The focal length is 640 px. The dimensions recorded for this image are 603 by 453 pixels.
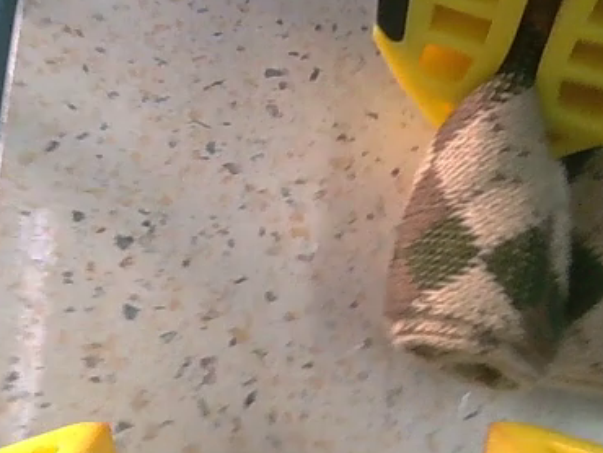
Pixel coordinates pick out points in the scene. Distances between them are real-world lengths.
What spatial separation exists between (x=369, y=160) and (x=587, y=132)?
51 mm

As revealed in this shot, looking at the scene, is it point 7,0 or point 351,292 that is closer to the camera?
point 351,292

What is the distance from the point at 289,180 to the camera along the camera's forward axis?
0.505 ft

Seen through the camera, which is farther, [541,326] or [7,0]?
[7,0]

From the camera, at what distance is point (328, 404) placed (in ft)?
0.442

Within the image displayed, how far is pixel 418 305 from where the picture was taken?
11.7 cm

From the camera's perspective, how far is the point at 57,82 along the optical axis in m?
0.161

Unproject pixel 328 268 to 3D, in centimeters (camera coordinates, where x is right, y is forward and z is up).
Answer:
(0.6, 14.6, -0.9)

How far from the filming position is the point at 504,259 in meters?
0.112

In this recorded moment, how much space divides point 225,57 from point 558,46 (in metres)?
0.087

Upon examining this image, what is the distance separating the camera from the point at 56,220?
14.7cm

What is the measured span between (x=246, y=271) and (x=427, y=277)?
0.045 metres

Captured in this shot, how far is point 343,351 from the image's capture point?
0.139 metres

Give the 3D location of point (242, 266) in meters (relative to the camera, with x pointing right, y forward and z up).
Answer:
(-0.014, 0.145, -0.009)

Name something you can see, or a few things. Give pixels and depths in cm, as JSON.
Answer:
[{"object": "roll", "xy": [492, 238], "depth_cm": 11.3}]

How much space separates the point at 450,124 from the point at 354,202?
3.4 cm

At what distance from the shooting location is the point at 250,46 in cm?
16.8

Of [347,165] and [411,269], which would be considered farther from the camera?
[347,165]
